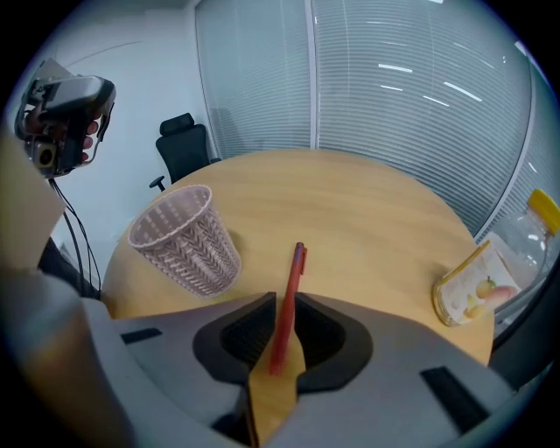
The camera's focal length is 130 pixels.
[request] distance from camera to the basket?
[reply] 84 millimeters
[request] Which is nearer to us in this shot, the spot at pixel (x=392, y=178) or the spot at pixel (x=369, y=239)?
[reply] the spot at pixel (x=369, y=239)
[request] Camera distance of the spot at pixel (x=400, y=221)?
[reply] 192 millimeters
